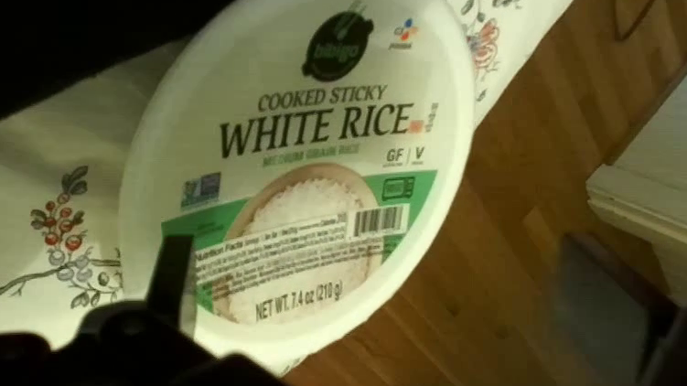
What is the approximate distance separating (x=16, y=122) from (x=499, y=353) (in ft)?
5.944

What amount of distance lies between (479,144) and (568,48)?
0.312 m

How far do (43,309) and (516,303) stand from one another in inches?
68.08

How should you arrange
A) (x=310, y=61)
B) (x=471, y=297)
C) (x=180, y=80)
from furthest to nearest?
(x=471, y=297)
(x=310, y=61)
(x=180, y=80)

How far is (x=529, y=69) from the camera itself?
148.7 centimetres

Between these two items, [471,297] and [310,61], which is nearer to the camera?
[310,61]

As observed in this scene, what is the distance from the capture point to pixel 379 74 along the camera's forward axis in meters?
0.212

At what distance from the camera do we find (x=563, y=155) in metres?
1.712

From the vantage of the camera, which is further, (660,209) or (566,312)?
(660,209)

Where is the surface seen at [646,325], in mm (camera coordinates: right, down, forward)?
(56, 25, 135)

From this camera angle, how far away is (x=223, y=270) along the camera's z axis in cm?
20.2

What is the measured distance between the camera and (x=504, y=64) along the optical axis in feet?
0.955

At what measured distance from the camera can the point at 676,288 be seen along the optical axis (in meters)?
2.289

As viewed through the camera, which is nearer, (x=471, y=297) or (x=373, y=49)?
(x=373, y=49)

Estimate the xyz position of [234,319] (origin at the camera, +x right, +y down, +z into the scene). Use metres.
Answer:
(-0.034, 0.040, 0.210)

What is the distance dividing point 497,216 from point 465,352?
0.378 metres

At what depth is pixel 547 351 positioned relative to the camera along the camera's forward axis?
2.006 meters

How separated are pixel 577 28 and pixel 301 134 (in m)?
1.482

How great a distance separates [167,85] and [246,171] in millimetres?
40

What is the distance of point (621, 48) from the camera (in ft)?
5.563

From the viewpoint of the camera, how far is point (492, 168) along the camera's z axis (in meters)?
1.542

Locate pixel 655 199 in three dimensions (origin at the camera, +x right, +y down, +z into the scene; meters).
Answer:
(0.749, 0.015, 1.752)

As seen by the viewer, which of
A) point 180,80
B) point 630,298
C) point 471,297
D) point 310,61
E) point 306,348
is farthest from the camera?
point 471,297
